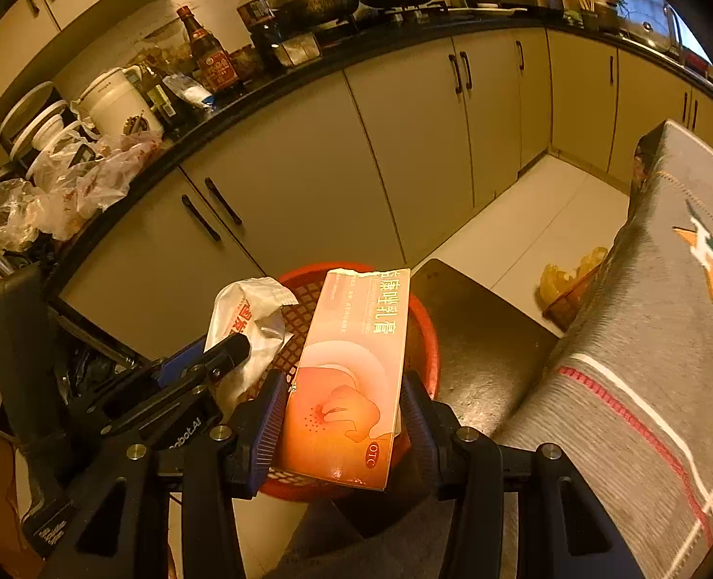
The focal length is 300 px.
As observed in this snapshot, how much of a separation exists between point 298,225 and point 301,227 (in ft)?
0.04

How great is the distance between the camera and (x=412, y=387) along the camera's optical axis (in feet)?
0.34

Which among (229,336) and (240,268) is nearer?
(229,336)

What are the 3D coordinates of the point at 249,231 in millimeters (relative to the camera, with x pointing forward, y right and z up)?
(611, -235, 130)

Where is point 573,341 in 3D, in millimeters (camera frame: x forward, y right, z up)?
(123, 116, -26)

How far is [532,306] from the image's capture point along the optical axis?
862mm

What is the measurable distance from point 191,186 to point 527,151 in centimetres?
137.0

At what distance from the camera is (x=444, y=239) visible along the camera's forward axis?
1096mm

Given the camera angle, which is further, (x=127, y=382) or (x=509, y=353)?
(x=509, y=353)

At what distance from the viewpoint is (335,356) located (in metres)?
0.12

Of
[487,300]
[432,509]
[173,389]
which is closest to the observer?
[432,509]

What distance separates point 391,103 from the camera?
61.9 cm

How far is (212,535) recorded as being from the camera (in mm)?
37

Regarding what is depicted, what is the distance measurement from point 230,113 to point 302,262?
16.52 inches

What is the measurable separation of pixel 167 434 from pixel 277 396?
0.156 ft

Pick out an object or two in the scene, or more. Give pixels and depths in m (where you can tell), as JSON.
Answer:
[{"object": "orange medicine box", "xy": [351, 367], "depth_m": 0.118}, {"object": "yellow bag", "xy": [568, 280], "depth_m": 0.717}, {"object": "cloth-covered table", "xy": [659, 313]}]

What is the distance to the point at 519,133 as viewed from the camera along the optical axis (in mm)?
993

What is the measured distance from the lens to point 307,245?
2.402ft
